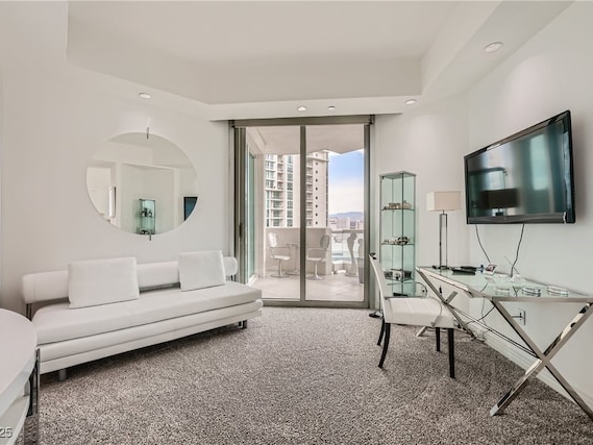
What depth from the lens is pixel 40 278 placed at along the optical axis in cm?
266

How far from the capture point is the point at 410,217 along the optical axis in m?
3.93

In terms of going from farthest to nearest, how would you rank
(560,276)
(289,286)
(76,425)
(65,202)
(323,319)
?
(289,286) > (323,319) > (65,202) > (560,276) > (76,425)

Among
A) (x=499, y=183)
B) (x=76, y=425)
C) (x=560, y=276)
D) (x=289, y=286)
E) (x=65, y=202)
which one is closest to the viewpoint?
(x=76, y=425)

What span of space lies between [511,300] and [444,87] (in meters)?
2.30

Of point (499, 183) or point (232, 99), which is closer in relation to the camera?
point (499, 183)

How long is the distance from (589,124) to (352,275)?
9.79 ft

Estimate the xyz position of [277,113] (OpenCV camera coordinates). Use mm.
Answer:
(-244, -1392, 3873)

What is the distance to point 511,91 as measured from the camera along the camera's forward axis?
8.66 feet

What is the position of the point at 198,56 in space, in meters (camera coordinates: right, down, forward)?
(-1.07, -1.80, 3.27)

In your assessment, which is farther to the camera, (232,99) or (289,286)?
(289,286)

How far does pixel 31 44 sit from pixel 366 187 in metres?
3.71

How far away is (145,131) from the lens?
356 centimetres

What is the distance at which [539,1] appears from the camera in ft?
6.51

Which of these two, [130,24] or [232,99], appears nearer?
[130,24]

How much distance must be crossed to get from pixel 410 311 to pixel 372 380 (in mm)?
628

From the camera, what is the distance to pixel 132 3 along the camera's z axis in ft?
7.91

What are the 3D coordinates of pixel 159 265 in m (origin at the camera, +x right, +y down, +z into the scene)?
(-1.53, 0.48, 3.36)

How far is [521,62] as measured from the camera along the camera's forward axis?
2.50m

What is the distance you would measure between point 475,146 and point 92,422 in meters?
3.93

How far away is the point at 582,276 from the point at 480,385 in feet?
3.25

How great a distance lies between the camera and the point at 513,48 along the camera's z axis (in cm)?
251

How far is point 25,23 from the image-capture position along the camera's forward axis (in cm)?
203
